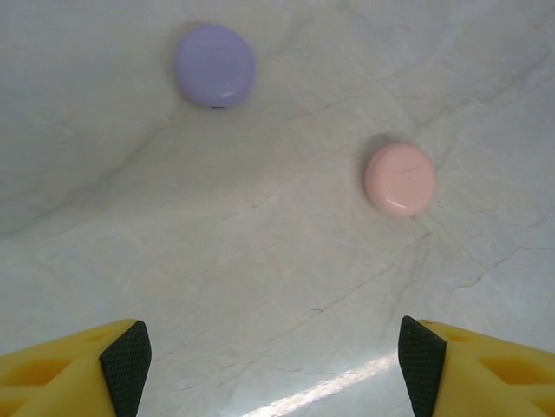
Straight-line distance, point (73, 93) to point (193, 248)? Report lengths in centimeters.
A straight line from point (73, 93) to point (193, 248) would be 11.5cm long.
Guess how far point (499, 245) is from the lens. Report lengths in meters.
Relative to the camera, point (499, 245) sits at a depth of 0.258m.
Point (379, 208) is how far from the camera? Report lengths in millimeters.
Point (379, 208) appears at a camera distance of 224mm.
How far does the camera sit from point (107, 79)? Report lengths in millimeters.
Measured from the camera, point (107, 79) is 203mm away.
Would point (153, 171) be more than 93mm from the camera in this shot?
Yes
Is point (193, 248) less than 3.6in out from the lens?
No
